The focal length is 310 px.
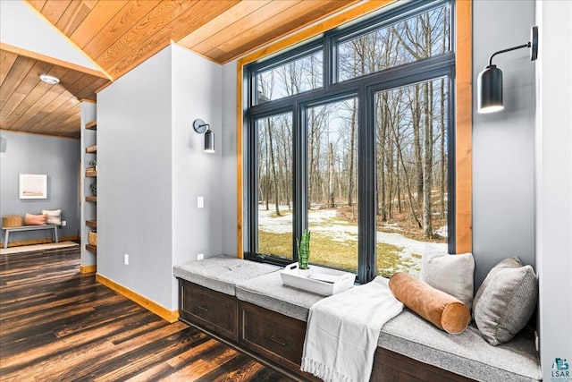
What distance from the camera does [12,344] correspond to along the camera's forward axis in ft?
7.99

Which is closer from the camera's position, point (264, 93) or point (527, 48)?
point (527, 48)

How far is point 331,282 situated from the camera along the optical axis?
6.82 feet

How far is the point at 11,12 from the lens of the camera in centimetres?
292

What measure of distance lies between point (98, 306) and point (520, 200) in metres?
3.72

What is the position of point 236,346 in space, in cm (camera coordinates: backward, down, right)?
(-237, 118, -38)

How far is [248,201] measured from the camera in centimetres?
317

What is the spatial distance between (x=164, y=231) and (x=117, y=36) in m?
1.94

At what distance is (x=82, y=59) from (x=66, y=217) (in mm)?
5415

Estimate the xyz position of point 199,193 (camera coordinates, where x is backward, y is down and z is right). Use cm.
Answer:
(-313, 3, -86)

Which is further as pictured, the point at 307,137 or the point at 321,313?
the point at 307,137

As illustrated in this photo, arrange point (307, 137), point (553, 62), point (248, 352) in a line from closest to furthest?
point (553, 62)
point (248, 352)
point (307, 137)

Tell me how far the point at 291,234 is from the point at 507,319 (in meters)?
1.77

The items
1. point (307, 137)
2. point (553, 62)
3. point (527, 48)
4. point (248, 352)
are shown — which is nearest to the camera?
point (553, 62)

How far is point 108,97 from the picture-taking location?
390cm

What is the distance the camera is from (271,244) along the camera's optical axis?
3.06 m

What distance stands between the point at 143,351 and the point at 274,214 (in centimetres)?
153

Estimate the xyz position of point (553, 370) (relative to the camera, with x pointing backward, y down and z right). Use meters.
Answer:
(-1.16, 0.67, 0.99)

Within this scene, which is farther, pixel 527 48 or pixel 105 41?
pixel 105 41

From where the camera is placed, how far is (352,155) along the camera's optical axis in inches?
98.1

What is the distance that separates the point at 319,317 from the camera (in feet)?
5.83

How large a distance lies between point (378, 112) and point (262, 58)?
1316 millimetres

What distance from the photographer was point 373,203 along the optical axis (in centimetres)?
235
